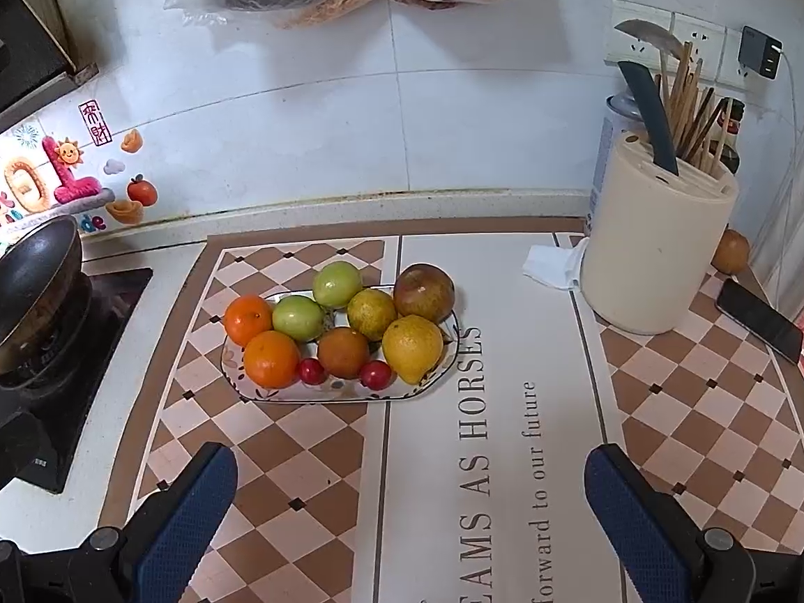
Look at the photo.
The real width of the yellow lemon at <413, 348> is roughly 6.0 centimetres.
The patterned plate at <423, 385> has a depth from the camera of 43.4 centimetres.
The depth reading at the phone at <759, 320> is 45.3 centimetres.
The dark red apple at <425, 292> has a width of 6.6 centimetres.
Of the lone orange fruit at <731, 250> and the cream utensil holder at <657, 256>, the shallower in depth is the cream utensil holder.
